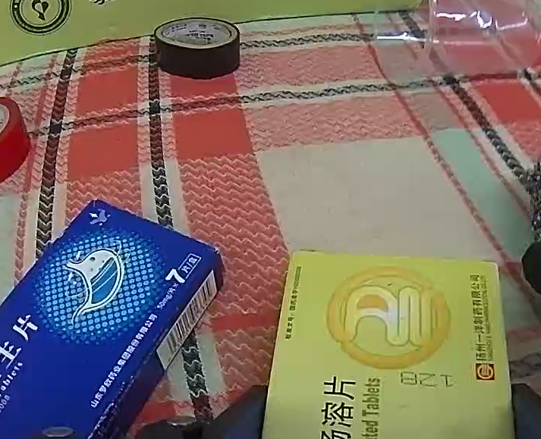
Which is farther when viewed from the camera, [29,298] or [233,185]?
[233,185]

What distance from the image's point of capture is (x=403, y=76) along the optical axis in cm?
28.7

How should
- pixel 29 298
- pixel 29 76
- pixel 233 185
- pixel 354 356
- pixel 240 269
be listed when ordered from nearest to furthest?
pixel 354 356 → pixel 29 298 → pixel 240 269 → pixel 233 185 → pixel 29 76

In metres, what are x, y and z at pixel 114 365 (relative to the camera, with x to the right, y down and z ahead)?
(-0.046, 0.041, 0.155)

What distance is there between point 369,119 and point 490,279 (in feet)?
0.409

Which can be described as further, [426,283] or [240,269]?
[240,269]

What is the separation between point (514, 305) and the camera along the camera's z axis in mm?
186

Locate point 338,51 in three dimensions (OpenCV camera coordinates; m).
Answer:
(0.035, -0.094, 0.303)

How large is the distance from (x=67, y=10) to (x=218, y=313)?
0.209 meters

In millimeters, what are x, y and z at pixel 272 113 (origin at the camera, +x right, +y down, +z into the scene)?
(0, -50, 264)

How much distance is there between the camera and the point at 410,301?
153 millimetres

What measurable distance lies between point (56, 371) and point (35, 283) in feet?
0.116

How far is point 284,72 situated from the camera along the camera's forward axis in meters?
0.288

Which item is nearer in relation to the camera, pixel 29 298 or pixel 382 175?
pixel 29 298

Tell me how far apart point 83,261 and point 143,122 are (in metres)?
0.099

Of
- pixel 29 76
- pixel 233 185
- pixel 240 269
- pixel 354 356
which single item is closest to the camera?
pixel 354 356

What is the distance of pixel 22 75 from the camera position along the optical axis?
29.6 centimetres

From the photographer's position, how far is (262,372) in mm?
172

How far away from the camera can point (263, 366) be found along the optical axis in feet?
0.570

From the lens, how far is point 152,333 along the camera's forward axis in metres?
0.162

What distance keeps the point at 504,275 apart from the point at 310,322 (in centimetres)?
8.8

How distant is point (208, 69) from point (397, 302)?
0.579 ft

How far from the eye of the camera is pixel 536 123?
260 millimetres
